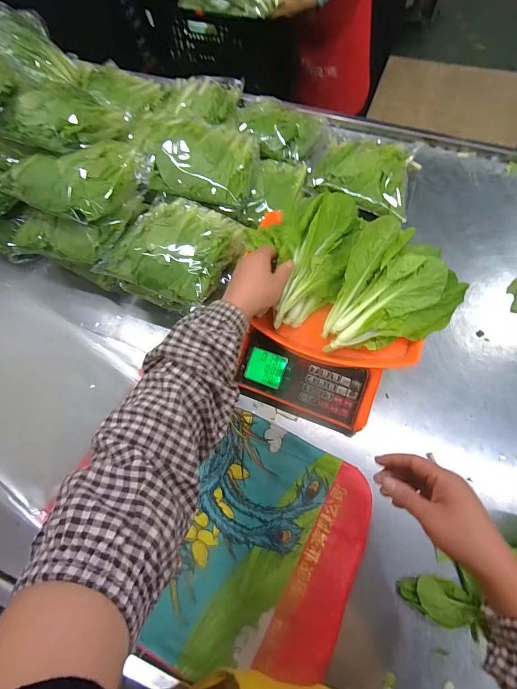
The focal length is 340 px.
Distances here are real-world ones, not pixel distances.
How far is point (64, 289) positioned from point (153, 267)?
24.4 cm

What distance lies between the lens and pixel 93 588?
0.20m

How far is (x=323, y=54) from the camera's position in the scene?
45.63 inches

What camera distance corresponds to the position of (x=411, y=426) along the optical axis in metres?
0.54

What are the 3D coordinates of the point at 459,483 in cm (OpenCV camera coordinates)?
(19.8, 13.7, 33.0)

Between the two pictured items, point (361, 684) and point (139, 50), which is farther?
point (139, 50)

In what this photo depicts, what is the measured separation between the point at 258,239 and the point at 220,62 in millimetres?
1072

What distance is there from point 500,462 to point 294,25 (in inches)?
55.05

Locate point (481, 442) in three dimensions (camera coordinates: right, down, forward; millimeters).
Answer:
(353, 155, 531)

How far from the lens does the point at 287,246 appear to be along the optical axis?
473 millimetres

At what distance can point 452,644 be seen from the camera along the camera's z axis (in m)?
0.43

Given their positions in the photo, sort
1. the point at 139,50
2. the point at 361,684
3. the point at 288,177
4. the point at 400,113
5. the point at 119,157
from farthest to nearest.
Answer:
the point at 400,113
the point at 139,50
the point at 288,177
the point at 119,157
the point at 361,684

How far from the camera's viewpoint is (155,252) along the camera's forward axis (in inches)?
21.07

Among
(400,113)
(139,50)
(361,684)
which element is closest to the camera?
(361,684)

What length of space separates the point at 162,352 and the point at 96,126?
0.52 metres

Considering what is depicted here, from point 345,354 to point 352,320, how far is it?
5.1cm

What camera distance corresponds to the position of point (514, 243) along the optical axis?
2.261ft

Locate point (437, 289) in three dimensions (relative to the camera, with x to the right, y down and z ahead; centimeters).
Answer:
(24.5, -7.5, 45.9)

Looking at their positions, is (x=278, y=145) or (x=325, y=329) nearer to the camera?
(x=325, y=329)

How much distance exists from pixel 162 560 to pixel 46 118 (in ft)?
2.23

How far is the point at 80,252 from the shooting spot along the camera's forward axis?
1.921ft

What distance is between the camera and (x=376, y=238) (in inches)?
18.05
